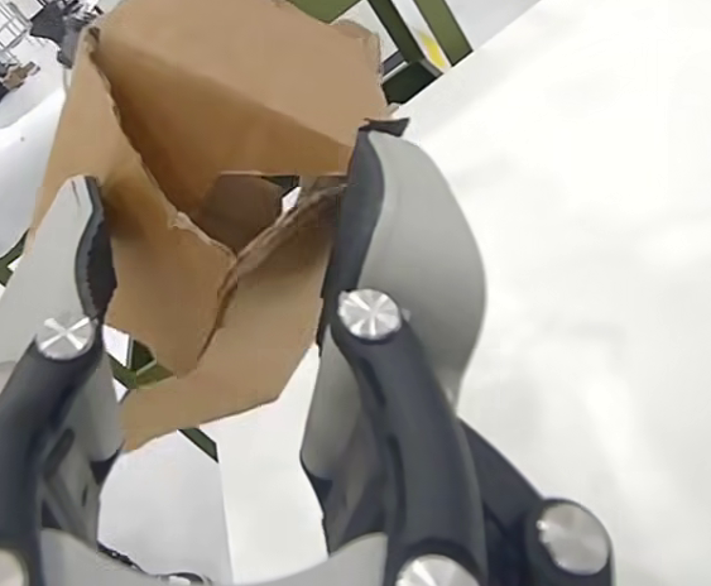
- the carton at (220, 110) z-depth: 12 cm
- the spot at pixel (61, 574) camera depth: 6 cm
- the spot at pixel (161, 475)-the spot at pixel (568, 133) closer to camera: The spot at pixel (568, 133)
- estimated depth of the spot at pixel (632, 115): 51 cm
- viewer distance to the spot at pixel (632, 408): 39 cm
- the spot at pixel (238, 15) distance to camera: 13 cm
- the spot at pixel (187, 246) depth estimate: 12 cm
